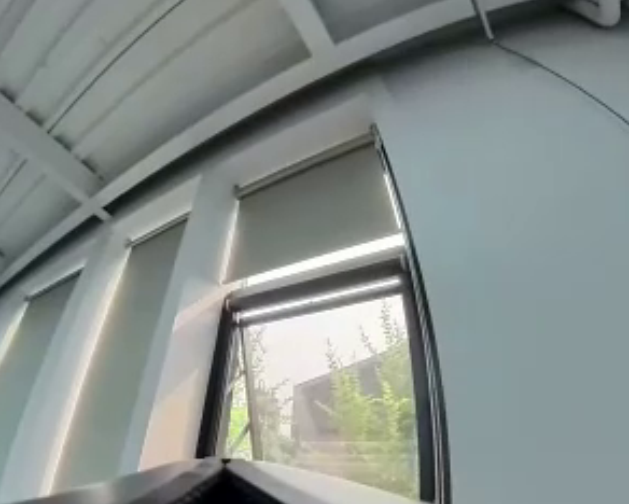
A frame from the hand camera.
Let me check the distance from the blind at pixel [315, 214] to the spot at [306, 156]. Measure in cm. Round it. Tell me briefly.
About 36 centimetres, straight-line.

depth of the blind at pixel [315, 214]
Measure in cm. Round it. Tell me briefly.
Roughly 132 centimetres.

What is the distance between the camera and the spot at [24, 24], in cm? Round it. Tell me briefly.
Maybe 111 centimetres.

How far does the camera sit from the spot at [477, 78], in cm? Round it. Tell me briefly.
110 centimetres or so.

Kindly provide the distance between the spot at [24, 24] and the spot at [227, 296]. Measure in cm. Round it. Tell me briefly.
Roughly 177 centimetres in a straight line.

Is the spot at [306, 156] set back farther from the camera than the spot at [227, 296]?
yep

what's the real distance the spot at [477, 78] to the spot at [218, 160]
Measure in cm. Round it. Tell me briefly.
Looks like 115 centimetres.

